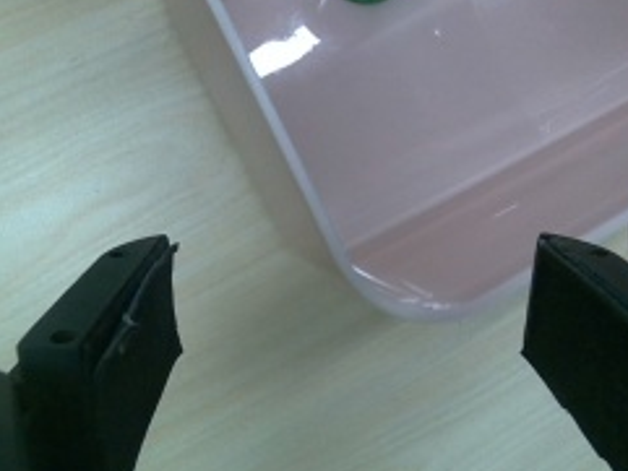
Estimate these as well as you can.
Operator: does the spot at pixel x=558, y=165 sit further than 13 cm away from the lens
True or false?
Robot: true
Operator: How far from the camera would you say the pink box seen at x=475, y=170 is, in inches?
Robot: 10.4 in
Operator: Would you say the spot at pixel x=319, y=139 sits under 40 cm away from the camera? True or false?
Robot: true
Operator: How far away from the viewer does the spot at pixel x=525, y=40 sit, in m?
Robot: 0.267 m
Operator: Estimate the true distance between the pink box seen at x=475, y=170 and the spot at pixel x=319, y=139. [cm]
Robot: 7.5 cm
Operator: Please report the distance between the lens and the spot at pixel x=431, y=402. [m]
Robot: 0.265 m
